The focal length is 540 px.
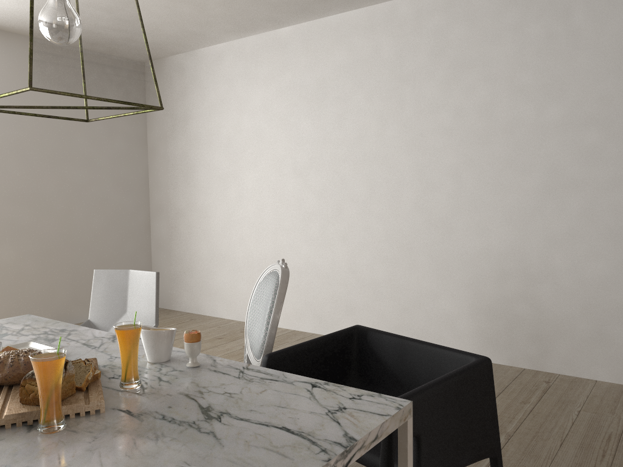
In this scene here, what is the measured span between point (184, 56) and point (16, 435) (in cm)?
428

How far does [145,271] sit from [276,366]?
986 millimetres

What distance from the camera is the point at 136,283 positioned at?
2462mm

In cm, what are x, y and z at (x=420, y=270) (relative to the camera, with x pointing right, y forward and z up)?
(74, 364, -25)

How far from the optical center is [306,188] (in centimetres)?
415

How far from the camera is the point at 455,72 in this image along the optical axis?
3.41m

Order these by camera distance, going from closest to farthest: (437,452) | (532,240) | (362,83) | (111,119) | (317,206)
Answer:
(437,452) < (532,240) < (362,83) < (317,206) < (111,119)

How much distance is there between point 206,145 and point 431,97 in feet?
6.95

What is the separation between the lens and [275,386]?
1.37 metres

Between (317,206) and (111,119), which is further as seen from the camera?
(111,119)

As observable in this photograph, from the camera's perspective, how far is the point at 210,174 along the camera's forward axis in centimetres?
476

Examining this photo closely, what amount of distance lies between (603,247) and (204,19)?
3066 millimetres

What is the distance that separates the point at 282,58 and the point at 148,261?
2391 mm

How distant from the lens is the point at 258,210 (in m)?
4.45

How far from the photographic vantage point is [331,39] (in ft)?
12.9

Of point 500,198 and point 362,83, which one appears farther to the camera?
point 362,83

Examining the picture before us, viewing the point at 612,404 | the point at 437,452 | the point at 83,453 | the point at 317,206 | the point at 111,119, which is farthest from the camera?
the point at 111,119

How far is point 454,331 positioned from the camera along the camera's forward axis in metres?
3.53

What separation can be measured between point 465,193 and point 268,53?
6.46ft

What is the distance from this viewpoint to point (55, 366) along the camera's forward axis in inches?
43.4

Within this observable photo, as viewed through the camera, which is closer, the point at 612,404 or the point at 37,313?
the point at 612,404

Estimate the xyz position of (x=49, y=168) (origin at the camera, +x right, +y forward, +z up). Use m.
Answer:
(-2.16, 4.46, 0.54)

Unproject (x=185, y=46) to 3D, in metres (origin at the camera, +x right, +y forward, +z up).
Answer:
(-1.08, 4.65, 1.61)
